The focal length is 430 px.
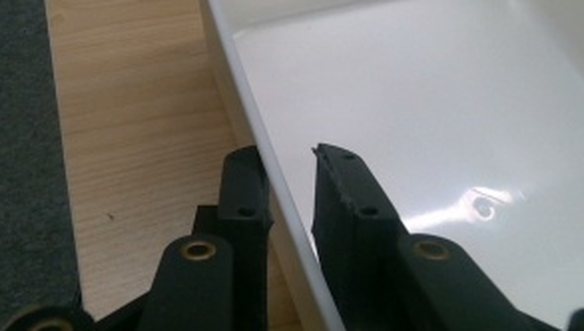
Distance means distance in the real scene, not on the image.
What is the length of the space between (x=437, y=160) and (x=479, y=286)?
0.478ft

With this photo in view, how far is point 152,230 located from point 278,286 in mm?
56

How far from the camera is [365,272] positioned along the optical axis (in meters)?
0.079

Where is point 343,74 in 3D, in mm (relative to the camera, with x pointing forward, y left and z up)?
(218, -25, 45)

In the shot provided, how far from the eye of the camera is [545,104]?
0.740 ft

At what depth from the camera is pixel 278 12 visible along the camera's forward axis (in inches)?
8.86

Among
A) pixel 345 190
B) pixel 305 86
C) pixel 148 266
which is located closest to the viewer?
pixel 345 190

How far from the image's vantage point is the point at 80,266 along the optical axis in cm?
16.3

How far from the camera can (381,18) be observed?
23.8 cm

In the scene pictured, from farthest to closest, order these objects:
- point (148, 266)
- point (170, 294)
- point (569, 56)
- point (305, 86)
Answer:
point (569, 56) > point (305, 86) > point (148, 266) > point (170, 294)

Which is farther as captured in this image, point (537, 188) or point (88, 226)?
point (537, 188)

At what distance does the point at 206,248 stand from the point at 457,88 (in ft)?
0.616

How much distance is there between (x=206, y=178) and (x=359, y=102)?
0.082 meters

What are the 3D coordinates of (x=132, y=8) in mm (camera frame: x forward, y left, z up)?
(222, 85, 84)

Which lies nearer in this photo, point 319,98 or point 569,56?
point 319,98

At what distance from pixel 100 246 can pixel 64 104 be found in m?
0.072

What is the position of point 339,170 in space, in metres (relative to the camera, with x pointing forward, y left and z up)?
(0.092, -0.010, -0.001)

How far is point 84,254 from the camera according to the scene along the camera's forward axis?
0.165 m

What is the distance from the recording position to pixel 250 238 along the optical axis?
0.075 metres

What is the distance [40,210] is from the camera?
77.5 cm

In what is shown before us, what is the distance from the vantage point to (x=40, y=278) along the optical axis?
28.55 inches

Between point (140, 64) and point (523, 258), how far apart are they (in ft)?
0.631

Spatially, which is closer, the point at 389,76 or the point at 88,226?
the point at 88,226
